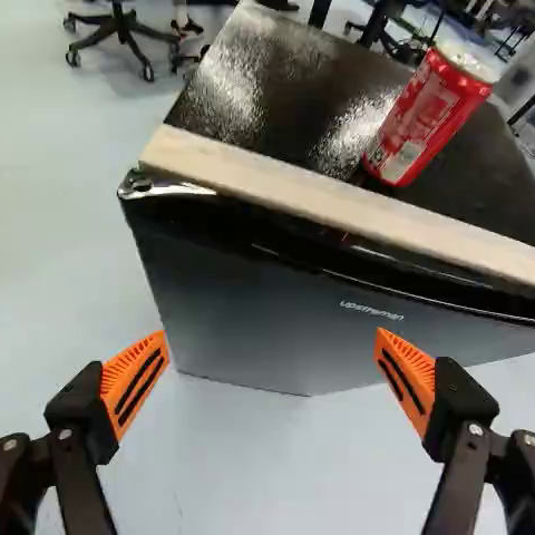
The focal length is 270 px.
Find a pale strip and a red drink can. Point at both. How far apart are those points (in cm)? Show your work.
Pale strip: pixel (350, 213), depth ≈ 23.4 cm
Red drink can: pixel (429, 122), depth ≈ 21.5 cm
Gap in the image plane ≈ 9.2 cm
Depth gap = 23.4 − 21.5 = 1.9 cm
Distance = √(gap in the image plane² + depth gap²) = √(9.2² + 1.9²) = 9.4 cm
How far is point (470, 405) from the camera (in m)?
0.118
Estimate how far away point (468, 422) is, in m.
0.110
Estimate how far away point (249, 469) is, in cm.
79.1
